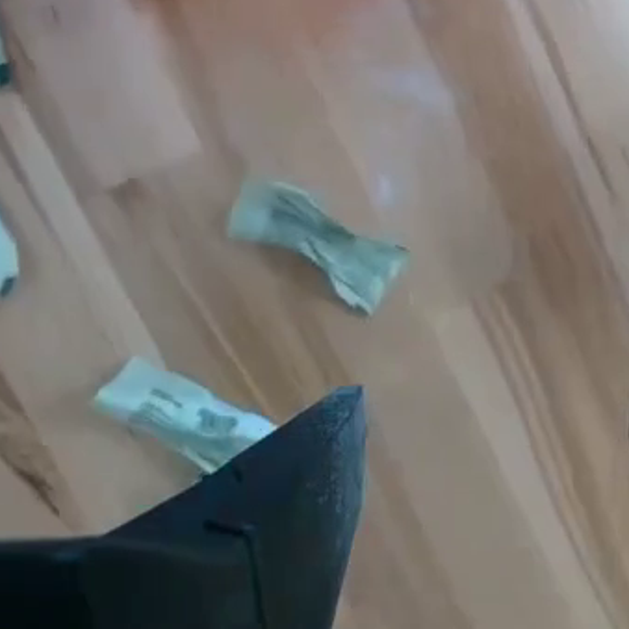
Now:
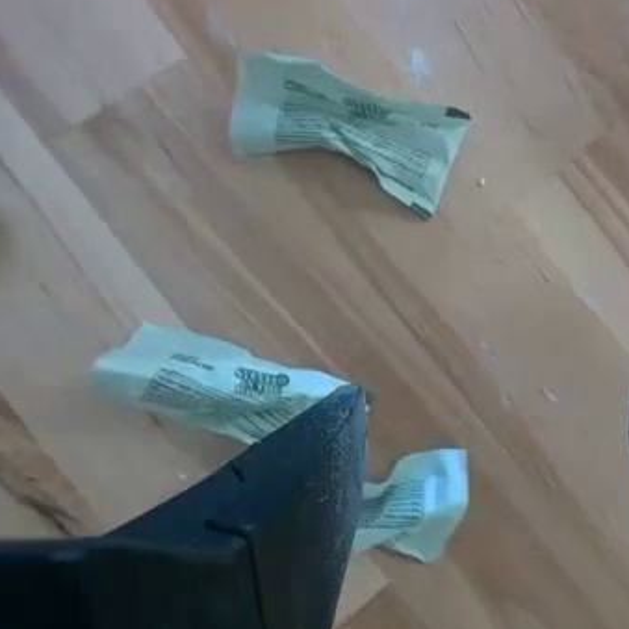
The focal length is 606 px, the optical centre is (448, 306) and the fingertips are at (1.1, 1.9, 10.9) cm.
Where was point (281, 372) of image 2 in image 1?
[232, 414]
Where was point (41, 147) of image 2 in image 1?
[75, 205]
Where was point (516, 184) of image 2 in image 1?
[436, 304]
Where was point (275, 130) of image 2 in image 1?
[263, 231]
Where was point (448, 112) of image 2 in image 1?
[395, 246]
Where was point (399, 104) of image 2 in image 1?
[359, 236]
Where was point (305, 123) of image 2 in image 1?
[287, 231]
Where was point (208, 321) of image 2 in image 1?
[183, 365]
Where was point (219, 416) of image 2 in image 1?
[182, 442]
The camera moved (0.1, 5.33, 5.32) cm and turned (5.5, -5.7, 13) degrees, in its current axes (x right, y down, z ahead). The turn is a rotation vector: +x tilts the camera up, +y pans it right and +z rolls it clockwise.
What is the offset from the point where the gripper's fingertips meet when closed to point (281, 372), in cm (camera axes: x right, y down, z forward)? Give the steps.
Match in image 1: (232, 414)
Lens distortion: small
With the camera's turn undone = (232, 414) rotated by (-5.5, 5.7, -13) degrees = (329, 510)
Disparity in y = 510 - 372 = 138 px
Pixels from centre = 510 - 306 = 204 px
Depth = (focal length × move down - pixels from centre × move ahead) / disparity = (606 × 5.33 - 204 × 5.32) / 138 = (3229.98 - 1085.28) / 138 = 2144.7 / 138 = 15.5 cm
Right of the camera = (x - centre x) × depth / focal length = (281 - 448) × 15.5 / 606 = -4.3 cm
Down from the camera = (y - centre y) × depth / focal length = (372 - 306) × 15.5 / 606 = 1.7 cm
From the fingertips = (right, down, depth) - fingertips = (-4.3, 1.7, 15.5) - (1.1, 1.9, 10.9) = (-5.4, -0.2, 4.6) cm
If I closed now, would that point be between the fingertips? no
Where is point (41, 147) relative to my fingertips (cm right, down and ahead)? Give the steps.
Match in image 1: (75, 205)
Lens distortion: small
With the camera's turn undone = (75, 205) rotated by (-5.5, 5.7, -13) degrees = (149, 342)
Disparity in y = 342 - 147 = 195 px
Pixels from centre = 342 - 306 = 36 px
Depth = (focal length × move down - pixels from centre × move ahead) / disparity = (606 × 5.33 - 36 × 5.32) / 195 = (3229.98 - 191.52) / 195 = 3038.46 / 195 = 15.6 cm
Right of the camera ≈ -10.6 cm
Down from the camera ≈ -4.2 cm
From the fingertips = (right, down, depth) - fingertips = (-10.6, -4.2, 15.6) - (1.1, 1.9, 10.9) = (-11.7, -6.1, 4.7) cm
If I closed now, would that point be between the fingertips? no
